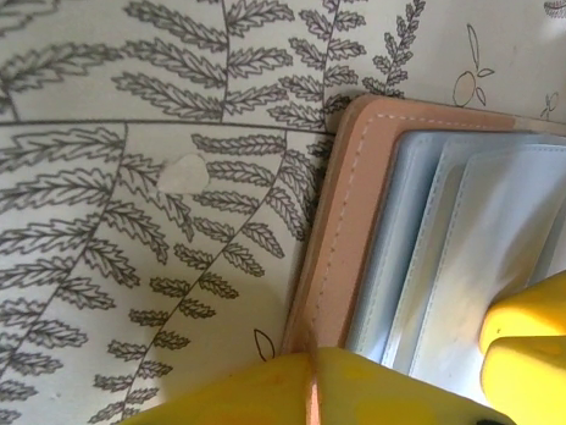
Question: How far is the point at (327, 42) away from the point at (121, 246) in centimetres?
Answer: Around 4.2 centimeters

Question: I want to know how far the point at (67, 342) is from the point at (432, 225). Report lengths in centimetres.
Answer: Around 6.9 centimeters

Question: What depth does the camera see the point at (526, 353) at in centimetres?
Answer: Around 10.7 centimeters

Question: What is the Euclidean distance between the point at (526, 353) and the point at (106, 77) in centimetres?
Answer: Around 10.4 centimeters

Question: Please compare the point at (432, 225) and the point at (67, 342) and say which is nearer to the camera.
Answer: The point at (67, 342)

Question: Quick one: depth of the point at (327, 42) in centimetres?
Answer: Around 7.2 centimeters

Question: What's the range from the camera to the point at (386, 235) in centimetres?
Answer: Around 8.8 centimeters

Question: How far does the camera sit from the point at (121, 246) in centimetres?
Answer: Around 6.2 centimeters

